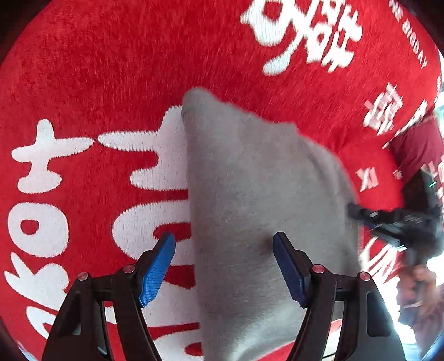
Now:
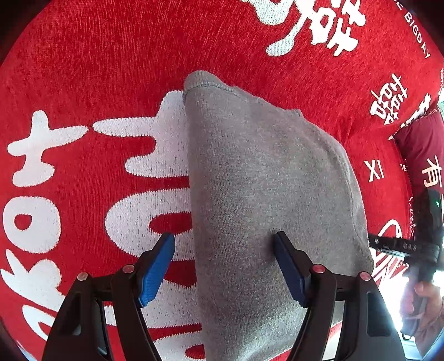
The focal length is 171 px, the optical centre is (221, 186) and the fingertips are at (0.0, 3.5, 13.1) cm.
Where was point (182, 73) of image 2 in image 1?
[183, 90]
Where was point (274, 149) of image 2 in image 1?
[267, 162]
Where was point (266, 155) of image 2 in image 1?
[259, 168]
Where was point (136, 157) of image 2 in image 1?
[140, 170]
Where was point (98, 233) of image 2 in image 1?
[105, 239]
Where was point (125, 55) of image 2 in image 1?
[129, 71]
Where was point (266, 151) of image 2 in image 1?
[259, 164]
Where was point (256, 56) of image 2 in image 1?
[253, 74]
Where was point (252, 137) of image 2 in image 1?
[246, 151]
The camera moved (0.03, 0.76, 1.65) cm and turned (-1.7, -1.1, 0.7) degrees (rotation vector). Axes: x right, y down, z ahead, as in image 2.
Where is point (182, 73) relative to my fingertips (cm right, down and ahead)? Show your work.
Match in image 1: (183, 90)
Lens distortion: too large to triangulate
Depth ≈ 15.1 cm
Right of the camera ≈ -4.2 cm
Down from the camera ≈ -12.0 cm
From the fingertips = (right, down, depth) − fingertips = (-4.2, -12.0, 15.1) − (0.0, 3.5, 13.1) = (-4.2, -15.5, 2.0) cm
Would closing now pinch that exact spot? no
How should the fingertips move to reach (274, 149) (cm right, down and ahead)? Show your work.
Match in image 1: (267, 162)
Lens distortion: too large to triangulate
Depth ≈ 13.2 cm
Right of the camera ≈ 4.3 cm
Down from the camera ≈ -3.0 cm
From the fingertips = (right, down, depth) − fingertips = (4.3, -3.0, 13.2) − (0.0, 3.5, 13.1) = (4.3, -6.5, 0.1) cm
Would closing now pinch that exact spot? no
